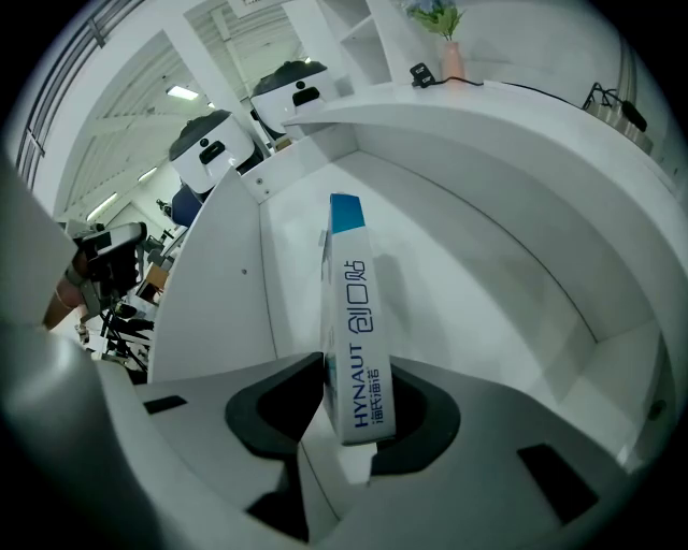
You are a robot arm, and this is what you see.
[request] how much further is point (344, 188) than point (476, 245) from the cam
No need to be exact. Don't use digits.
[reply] thirteen centimetres
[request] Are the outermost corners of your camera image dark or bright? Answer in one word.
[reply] Dark
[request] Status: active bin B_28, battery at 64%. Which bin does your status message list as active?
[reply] The active bin is B_28.
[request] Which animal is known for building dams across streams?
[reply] Beavers are known for building dams across streams.
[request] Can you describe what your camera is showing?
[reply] My gripper is holding a slim white and blue box labelled HYNAUT over a white, curved compartment, with a room full of equipment in the background.
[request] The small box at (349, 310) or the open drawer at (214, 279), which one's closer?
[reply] the small box
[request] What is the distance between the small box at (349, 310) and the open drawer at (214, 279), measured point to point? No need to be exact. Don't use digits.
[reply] thirteen centimetres
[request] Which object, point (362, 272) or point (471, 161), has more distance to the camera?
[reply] point (471, 161)
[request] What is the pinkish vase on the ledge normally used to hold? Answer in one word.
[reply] Flowers
